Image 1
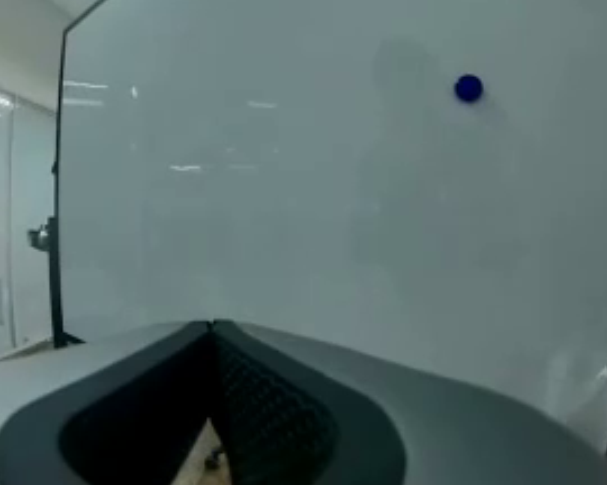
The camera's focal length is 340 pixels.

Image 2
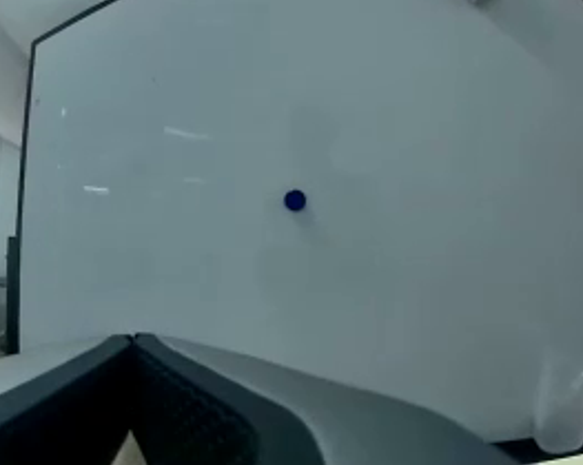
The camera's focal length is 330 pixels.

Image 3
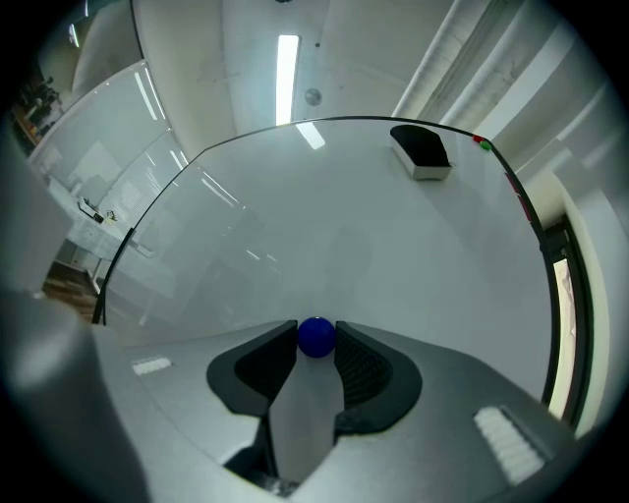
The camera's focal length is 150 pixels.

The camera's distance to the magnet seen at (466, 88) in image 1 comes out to 35.0 cm.
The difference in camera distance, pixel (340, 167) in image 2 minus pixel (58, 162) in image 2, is -10.3 cm.
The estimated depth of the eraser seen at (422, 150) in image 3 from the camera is 14.7 cm.
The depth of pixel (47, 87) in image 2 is 61.9 cm.
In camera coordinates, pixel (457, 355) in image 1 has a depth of 39.4 cm.
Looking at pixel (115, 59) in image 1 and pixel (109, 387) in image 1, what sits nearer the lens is pixel (109, 387) in image 1.
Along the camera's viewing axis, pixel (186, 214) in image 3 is 26.4 cm out.
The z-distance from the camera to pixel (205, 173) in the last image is 36.7 cm.
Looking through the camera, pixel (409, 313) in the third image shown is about 9.6 cm away.
